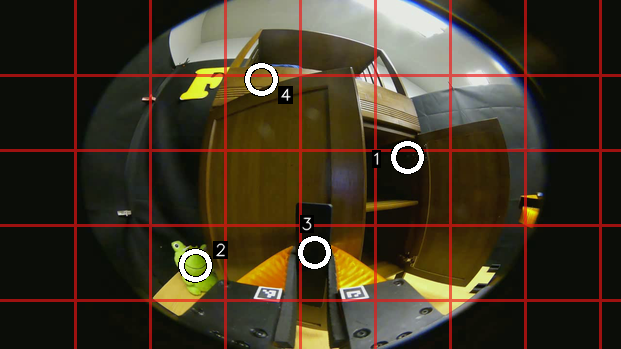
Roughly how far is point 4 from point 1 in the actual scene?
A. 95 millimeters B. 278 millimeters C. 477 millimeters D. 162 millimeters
C. 477 millimeters
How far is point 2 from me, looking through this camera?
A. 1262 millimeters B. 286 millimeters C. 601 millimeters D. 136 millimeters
B. 286 millimeters
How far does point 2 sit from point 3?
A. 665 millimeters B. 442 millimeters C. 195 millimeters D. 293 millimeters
B. 442 millimeters
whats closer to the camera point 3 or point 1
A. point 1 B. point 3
B. point 3
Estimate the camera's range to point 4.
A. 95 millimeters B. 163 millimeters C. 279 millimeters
C. 279 millimeters
